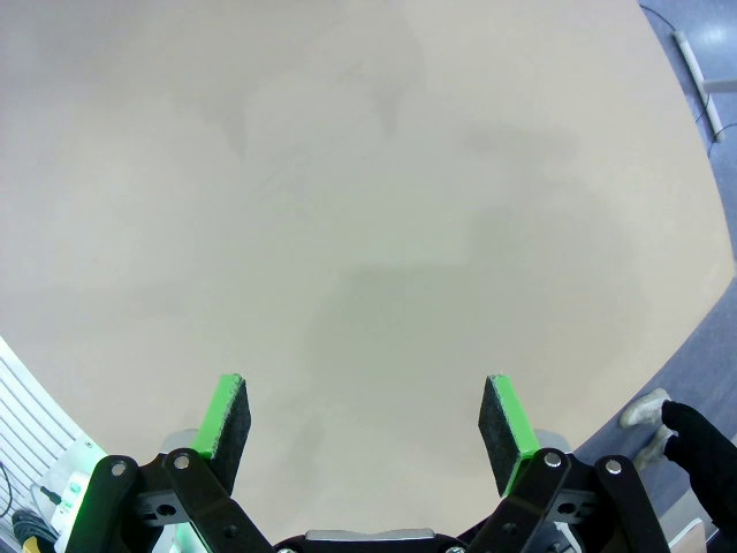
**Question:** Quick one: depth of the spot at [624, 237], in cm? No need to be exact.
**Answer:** The depth is 30 centimetres.

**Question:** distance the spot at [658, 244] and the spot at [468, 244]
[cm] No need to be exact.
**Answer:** 20 centimetres or so.

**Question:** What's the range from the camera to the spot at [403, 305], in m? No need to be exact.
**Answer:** Maybe 0.29 metres.

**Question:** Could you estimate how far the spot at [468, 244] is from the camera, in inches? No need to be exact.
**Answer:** The spot at [468, 244] sits about 11 inches away.

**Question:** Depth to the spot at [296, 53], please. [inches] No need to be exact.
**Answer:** It's 9 inches away.

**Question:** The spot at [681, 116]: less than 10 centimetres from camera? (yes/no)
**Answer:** no

